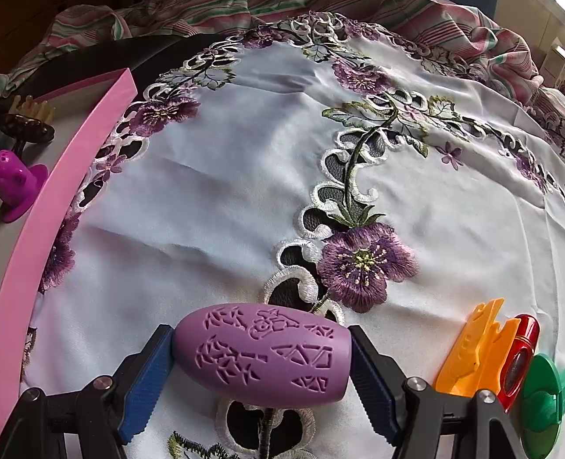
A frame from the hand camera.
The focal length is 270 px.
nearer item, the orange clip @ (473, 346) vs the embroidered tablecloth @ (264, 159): The orange clip.
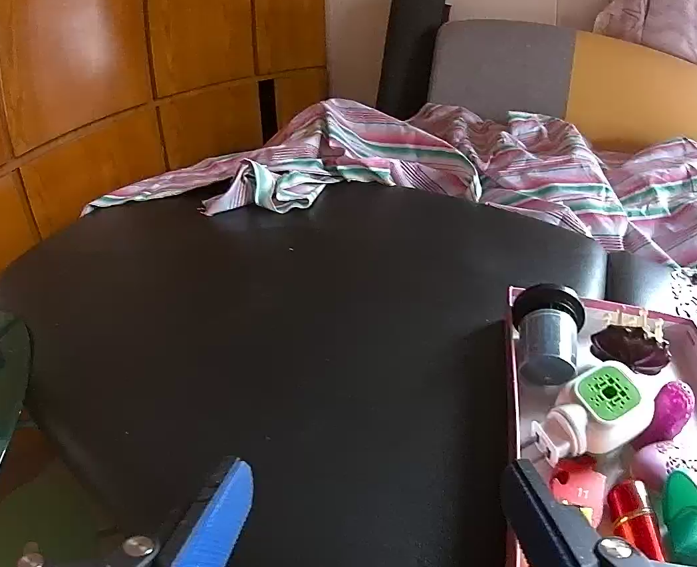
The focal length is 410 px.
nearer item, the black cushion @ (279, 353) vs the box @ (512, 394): The box.
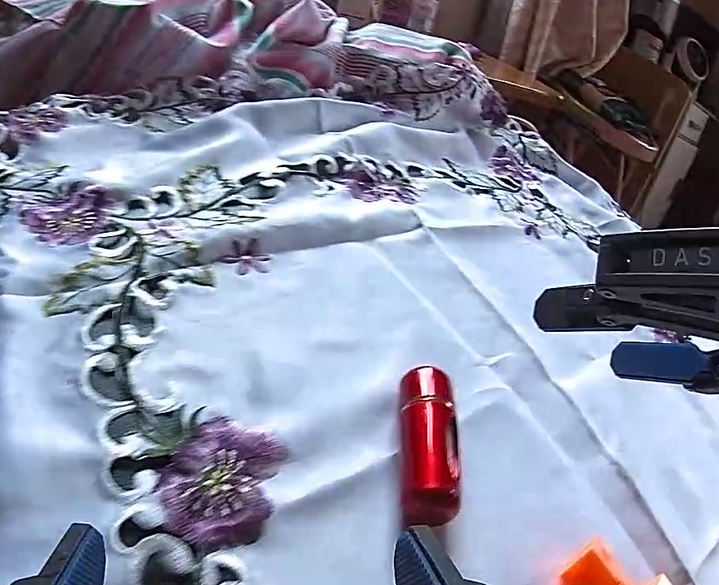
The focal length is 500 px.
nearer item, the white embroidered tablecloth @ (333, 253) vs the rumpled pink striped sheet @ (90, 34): The white embroidered tablecloth.
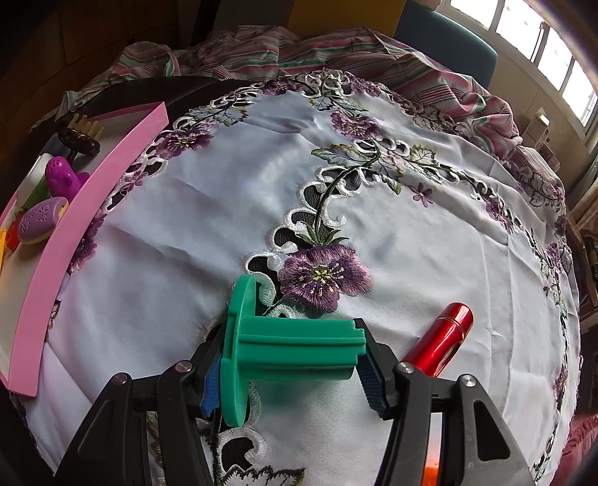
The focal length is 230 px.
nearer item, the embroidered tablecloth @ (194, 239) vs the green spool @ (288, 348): The green spool.
